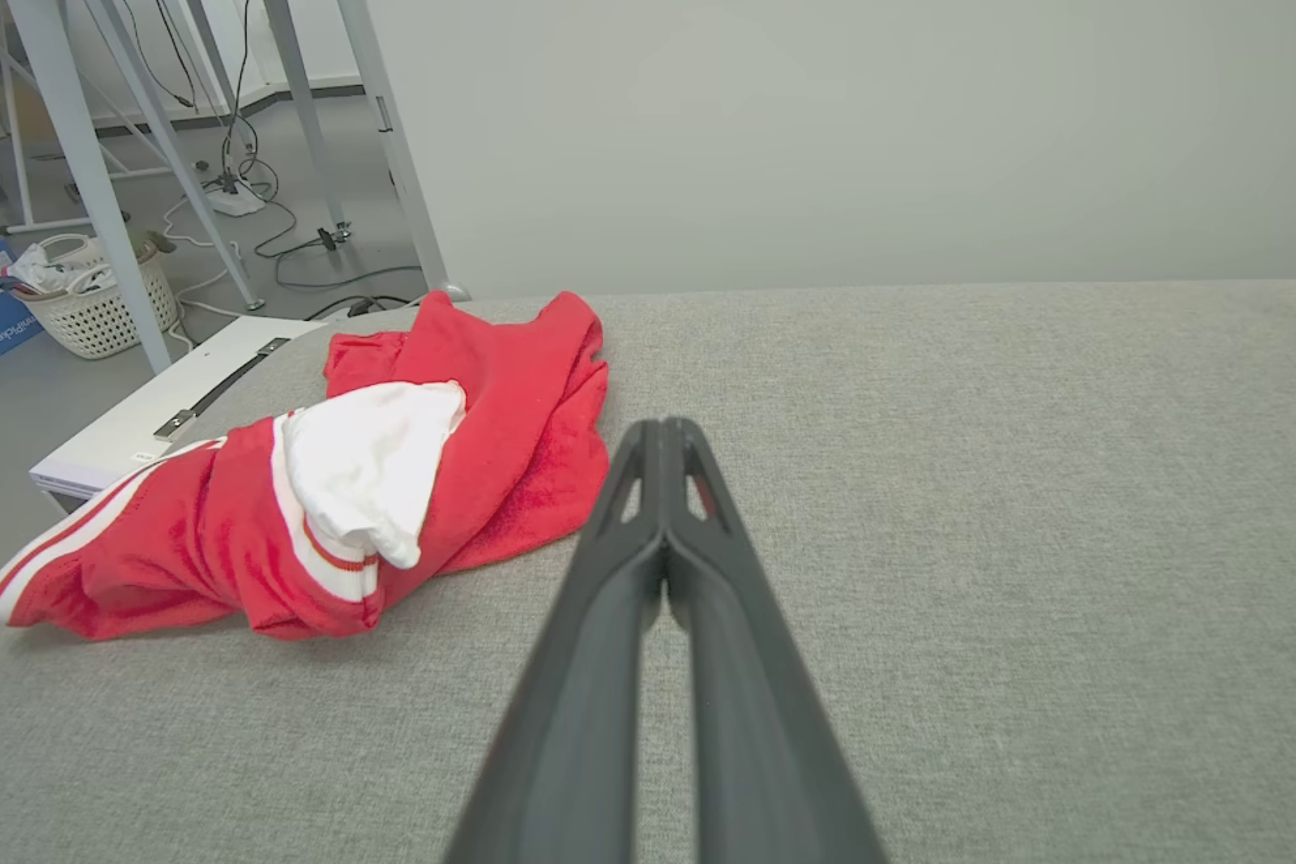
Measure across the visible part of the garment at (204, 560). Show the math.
True span ≈ 18.6 cm
Endpoints: (8, 624), (432, 486)
Span in pixels = √((432 − 8)² + (624 − 486)²) = 446 px
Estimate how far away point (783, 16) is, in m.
0.534
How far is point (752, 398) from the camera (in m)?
0.342
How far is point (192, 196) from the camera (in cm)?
115.5
